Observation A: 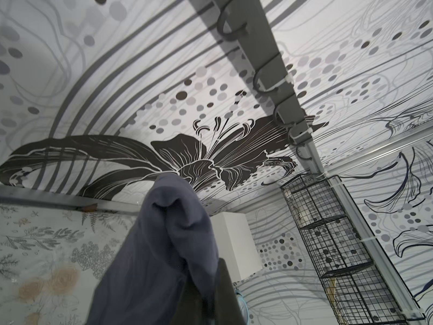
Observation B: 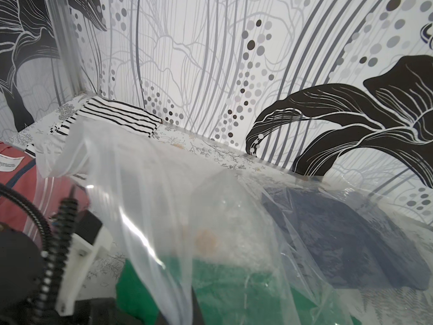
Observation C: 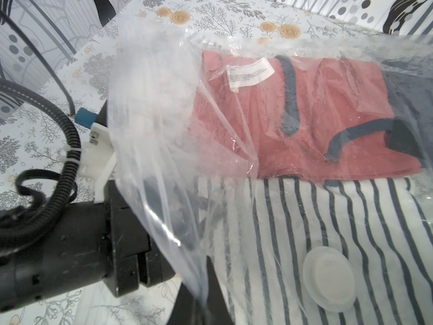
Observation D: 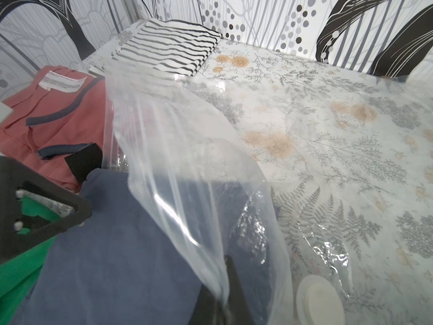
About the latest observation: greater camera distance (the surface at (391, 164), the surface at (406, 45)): the surface at (406, 45)
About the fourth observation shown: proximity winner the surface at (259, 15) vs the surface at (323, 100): the surface at (323, 100)
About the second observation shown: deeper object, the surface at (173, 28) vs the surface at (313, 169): the surface at (313, 169)
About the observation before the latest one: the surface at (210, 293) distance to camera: 6.8 cm
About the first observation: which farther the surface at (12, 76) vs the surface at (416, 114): the surface at (416, 114)
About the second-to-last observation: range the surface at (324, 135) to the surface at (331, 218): 8.8 cm
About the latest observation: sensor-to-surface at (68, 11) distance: 42.3 cm
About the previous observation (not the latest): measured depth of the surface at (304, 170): 21.9 cm
